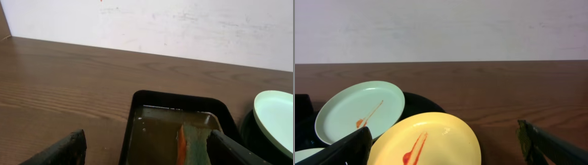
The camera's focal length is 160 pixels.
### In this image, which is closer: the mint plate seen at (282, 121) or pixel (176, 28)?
The mint plate seen at (282, 121).

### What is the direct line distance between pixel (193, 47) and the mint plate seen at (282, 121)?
About 0.346 meters.

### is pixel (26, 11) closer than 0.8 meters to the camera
Yes.

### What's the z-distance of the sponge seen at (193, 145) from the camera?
About 0.251 meters.

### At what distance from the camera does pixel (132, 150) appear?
About 0.263 meters.

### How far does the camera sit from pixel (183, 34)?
About 0.569 meters.

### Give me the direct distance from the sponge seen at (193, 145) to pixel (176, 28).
About 0.418 meters.

